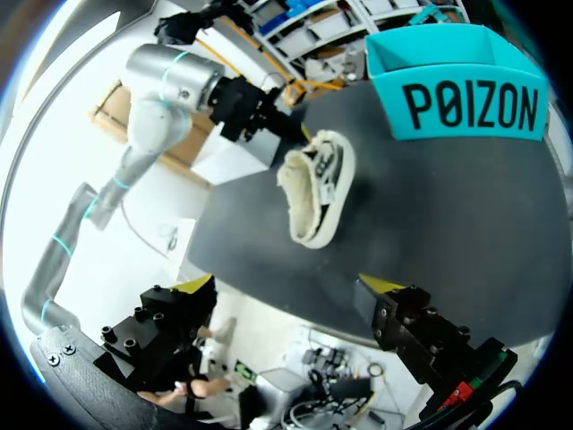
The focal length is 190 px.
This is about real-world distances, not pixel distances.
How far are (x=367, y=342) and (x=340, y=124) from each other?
37.41 inches

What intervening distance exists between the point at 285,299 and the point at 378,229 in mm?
218

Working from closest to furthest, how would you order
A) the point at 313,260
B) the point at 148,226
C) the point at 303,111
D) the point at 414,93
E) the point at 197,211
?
1. the point at 414,93
2. the point at 313,260
3. the point at 303,111
4. the point at 148,226
5. the point at 197,211

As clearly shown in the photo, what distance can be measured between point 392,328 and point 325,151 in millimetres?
322

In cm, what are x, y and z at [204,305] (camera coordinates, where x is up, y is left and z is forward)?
(-5.0, 4.4, 8.7)

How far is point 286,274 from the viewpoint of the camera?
1.210 feet

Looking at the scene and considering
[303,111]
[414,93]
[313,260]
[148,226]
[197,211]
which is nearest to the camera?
[414,93]

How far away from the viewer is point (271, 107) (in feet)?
0.90

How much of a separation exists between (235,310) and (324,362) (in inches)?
38.99

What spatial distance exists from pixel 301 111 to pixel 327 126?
0.628ft

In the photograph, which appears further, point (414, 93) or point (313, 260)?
point (313, 260)

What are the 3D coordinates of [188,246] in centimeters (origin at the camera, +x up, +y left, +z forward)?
(-23.5, 66.9, 115.7)

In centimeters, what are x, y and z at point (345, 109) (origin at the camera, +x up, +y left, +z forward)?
(29.8, -17.0, 47.6)

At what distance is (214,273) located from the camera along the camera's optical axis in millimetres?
539

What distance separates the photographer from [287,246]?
0.40 meters

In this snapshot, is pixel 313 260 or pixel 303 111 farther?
pixel 303 111

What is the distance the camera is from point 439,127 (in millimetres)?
240

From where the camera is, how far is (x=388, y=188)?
0.30m

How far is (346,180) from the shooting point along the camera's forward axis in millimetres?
349

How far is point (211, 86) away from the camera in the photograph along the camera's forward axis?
0.741 feet

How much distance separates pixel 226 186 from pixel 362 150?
535 mm

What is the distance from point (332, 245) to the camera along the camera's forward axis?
332 millimetres

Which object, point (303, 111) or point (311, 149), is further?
point (303, 111)
